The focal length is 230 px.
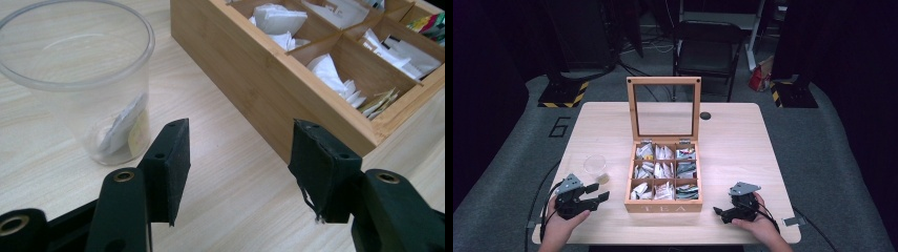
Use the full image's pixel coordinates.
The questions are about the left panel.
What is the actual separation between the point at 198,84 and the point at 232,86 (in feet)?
0.132

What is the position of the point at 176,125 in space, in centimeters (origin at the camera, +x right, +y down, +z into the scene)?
(-2.0, 0.0, 9.6)

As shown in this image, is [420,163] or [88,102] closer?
[88,102]

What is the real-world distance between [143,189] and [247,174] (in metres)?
0.128

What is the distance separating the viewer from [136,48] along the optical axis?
0.134 m

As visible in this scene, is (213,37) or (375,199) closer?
(375,199)

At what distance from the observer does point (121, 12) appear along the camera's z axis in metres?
0.128

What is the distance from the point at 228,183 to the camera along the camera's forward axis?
176 millimetres

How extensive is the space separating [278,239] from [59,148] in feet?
0.576

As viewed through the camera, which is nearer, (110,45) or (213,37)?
(110,45)

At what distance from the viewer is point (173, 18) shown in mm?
252

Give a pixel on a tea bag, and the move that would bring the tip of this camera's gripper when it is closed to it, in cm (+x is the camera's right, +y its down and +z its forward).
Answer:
[126, 129], offset (-7.0, -0.5, 3.0)

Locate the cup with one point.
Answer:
(77,67)

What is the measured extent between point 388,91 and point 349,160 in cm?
13.3

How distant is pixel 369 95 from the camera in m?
0.191

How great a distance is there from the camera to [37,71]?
122 millimetres

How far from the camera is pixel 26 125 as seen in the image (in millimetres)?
180

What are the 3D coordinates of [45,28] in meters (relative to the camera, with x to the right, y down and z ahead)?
(-0.097, -0.054, 0.124)

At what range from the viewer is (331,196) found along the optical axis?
76 mm
